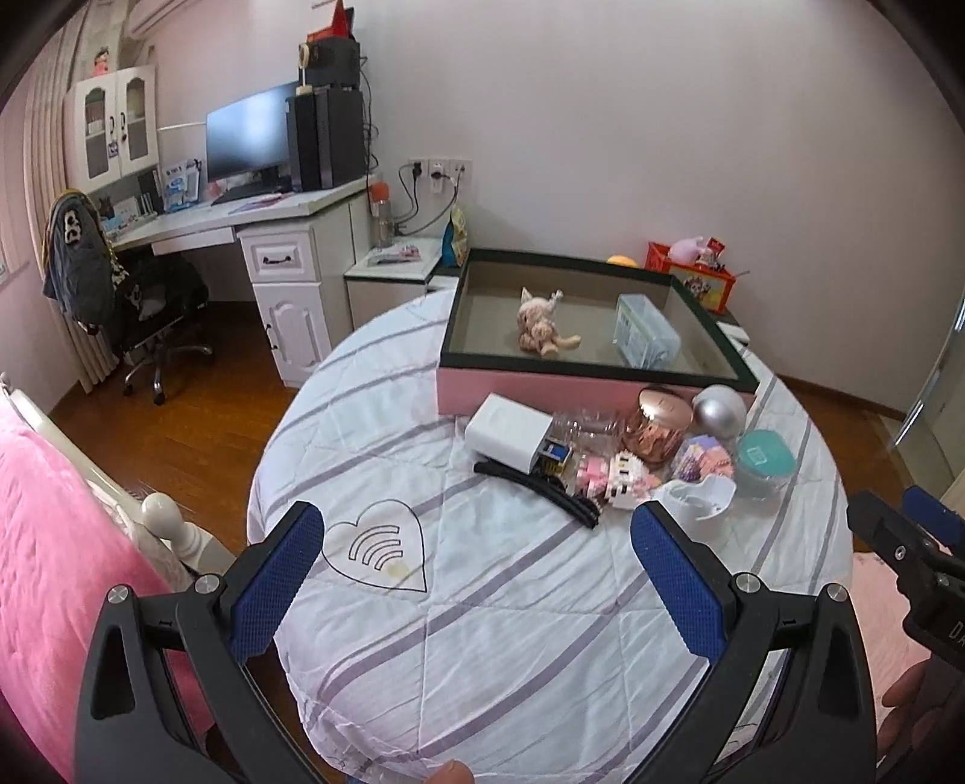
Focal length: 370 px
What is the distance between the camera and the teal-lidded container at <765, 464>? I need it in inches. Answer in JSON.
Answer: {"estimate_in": 8.6}
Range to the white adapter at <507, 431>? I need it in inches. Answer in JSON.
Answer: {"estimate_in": 9.5}
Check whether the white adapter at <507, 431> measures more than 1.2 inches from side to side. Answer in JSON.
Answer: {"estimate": true}
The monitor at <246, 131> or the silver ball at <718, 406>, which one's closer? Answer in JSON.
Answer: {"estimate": "silver ball"}
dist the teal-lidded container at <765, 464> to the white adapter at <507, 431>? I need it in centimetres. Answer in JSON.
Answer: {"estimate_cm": 20.7}
